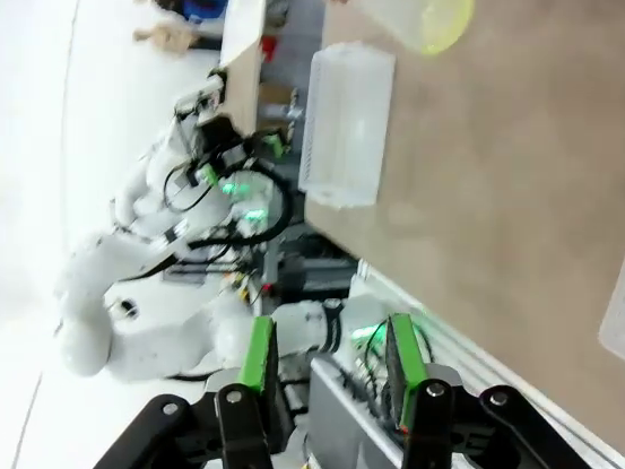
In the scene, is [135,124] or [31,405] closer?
[31,405]

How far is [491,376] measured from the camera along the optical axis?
0.626 meters

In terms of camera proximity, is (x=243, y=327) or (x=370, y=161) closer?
(x=370, y=161)

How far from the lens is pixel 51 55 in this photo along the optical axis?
3.259 m

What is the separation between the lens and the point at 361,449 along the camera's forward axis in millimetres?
913

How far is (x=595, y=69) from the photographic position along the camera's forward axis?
31.3 cm

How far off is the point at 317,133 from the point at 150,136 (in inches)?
143.92

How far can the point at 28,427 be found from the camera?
7.911 ft

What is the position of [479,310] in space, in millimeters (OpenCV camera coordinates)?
(209, 95, 479)

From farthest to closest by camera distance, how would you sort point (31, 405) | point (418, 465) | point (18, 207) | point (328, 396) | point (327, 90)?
point (18, 207), point (31, 405), point (328, 396), point (327, 90), point (418, 465)

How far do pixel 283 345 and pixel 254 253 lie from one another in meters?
1.297

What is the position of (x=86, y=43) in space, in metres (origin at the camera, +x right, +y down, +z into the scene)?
(-2.280, -1.918, 3.375)

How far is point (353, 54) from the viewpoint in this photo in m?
0.639

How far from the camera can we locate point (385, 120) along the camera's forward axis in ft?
2.217

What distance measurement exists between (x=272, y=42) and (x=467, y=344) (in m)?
3.448

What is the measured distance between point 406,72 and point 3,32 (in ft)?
14.490

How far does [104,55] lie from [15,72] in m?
0.993

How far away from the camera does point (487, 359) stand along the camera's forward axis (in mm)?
635

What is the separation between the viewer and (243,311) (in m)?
0.868

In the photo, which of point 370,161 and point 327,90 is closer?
point 370,161

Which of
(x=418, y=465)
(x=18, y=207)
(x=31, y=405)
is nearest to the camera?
(x=418, y=465)

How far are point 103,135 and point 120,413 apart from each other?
8.805ft

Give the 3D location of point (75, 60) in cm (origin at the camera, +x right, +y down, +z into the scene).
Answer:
(-239.3, -174.7, 338.4)
